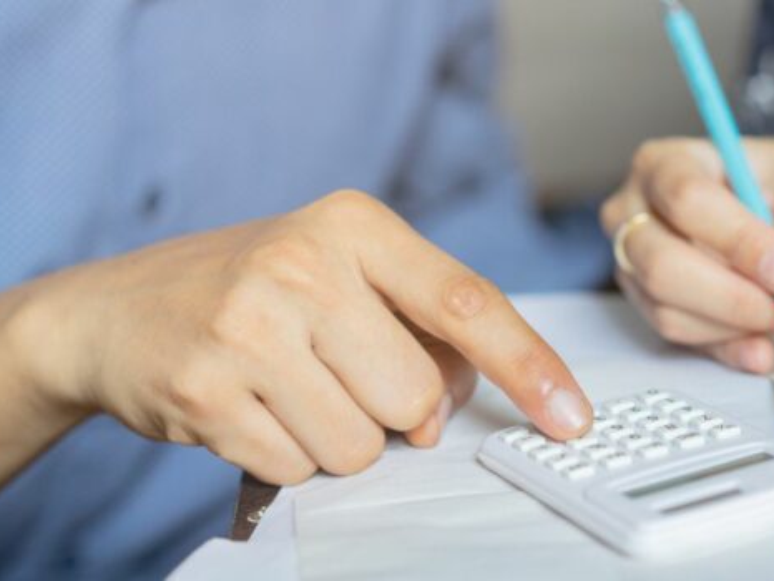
distance camera to pixel (676,490) (cm):
62.9
distance camera to the white calculator at (665,477) (cm):
63.9
distance camera to the calculator keypad at (625,435) (cm):
67.2
distance camera to the calculator display at (698,475) (cm):
64.4
distance camera to pixel (338,371) (cm):
68.3
